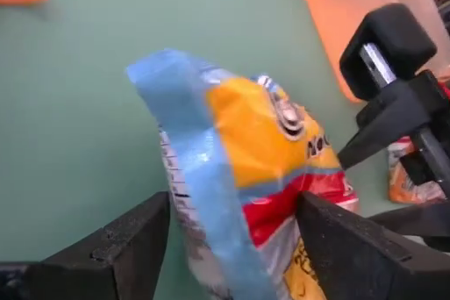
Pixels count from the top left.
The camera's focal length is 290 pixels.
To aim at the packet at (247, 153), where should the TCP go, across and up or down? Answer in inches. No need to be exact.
Right: 0 in, then up: 1 in.

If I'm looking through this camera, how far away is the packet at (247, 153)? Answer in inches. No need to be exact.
~3 in.

